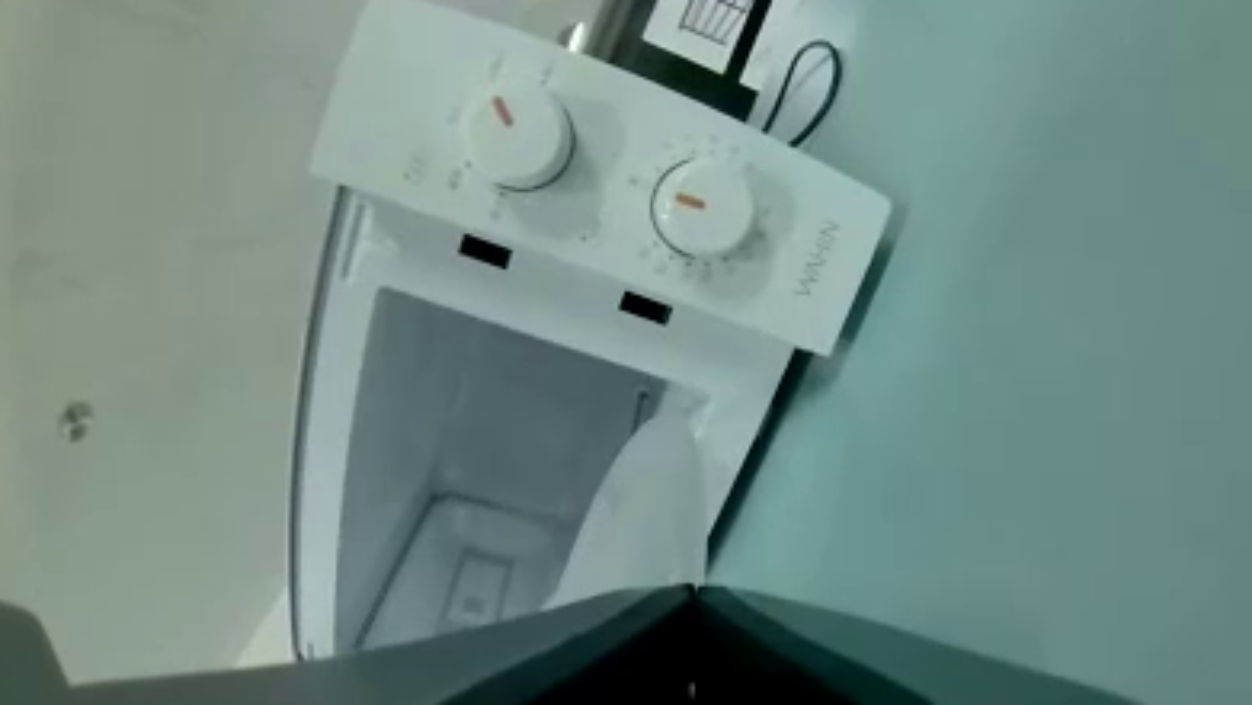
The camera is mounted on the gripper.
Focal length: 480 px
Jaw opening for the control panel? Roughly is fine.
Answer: 9 cm
